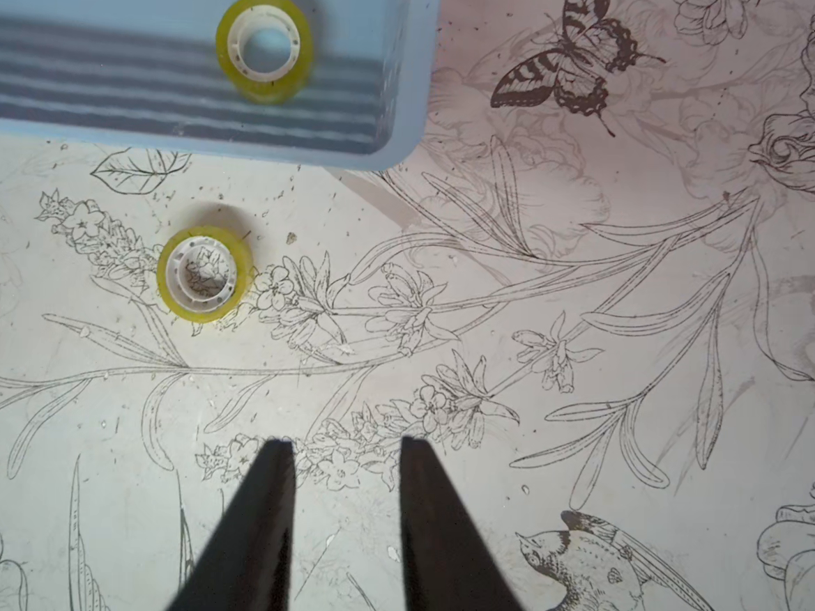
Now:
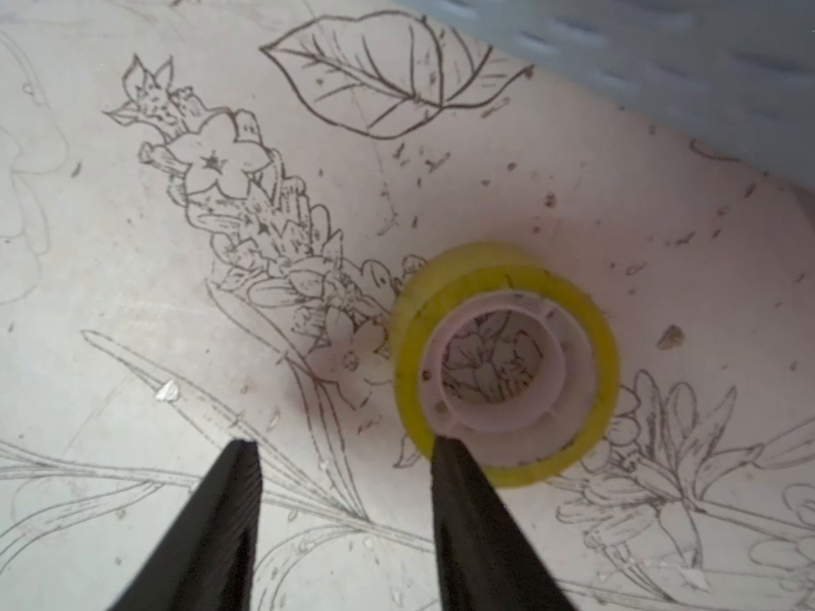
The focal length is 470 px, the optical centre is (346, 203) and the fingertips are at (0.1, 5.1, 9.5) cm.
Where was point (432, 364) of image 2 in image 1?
[177, 281]
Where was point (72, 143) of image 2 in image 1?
[24, 234]
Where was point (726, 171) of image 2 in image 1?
[287, 163]
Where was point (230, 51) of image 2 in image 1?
[79, 178]
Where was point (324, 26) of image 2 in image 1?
[112, 157]
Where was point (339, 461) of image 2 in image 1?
[167, 341]
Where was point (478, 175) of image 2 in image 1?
[189, 196]
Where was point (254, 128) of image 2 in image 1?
[95, 205]
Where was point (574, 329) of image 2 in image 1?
[221, 246]
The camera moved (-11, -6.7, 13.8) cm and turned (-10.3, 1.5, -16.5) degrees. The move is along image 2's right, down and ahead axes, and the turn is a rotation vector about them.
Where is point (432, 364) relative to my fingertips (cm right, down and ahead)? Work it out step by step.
In image 1: (177, 281)
Lens distortion: small
With the camera's turn undone = (177, 281) rotated by (10.3, -1.5, 16.5) degrees = (161, 144)
Shift in x = 161 - 432 = -271 px
Pixels from centre = 161 - 346 = -185 px
Depth = (focal length * move right - pixels from centre * move ahead) / shift = (470 * (-11) - (-185) * 13.8) / (-271) = (-5170 - (-2553)) / (-271) = -2617 / (-271) = 9.7 cm
Right of the camera: about 1.8 cm
Down from the camera: about 3.1 cm
Offset = (right, down, depth) - fingertips = (1.8, 3.1, 9.7) - (0.1, 5.1, 9.5) = (1.7, -2.0, 0.2) cm
If I closed now, would that point be between the fingertips? maybe
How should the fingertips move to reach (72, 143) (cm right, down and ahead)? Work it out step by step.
In image 1: (24, 234)
Lens distortion: small, but non-square pixels can throw off triangulation
Depth by eye: about 10.6 cm
Right of the camera = (x - centre x) * depth / focal length = (72 - 346) * 10.6 / 470 = -6.2 cm
Down from the camera = (y - centre y) * depth / focal length = (143 - 203) * 10.6 / 470 = -1.4 cm
Offset = (right, down, depth) - fingertips = (-6.2, -1.4, 10.6) - (0.1, 5.1, 9.5) = (-6.3, -6.5, 1.1) cm
If I closed now, would that point be between the fingertips? no
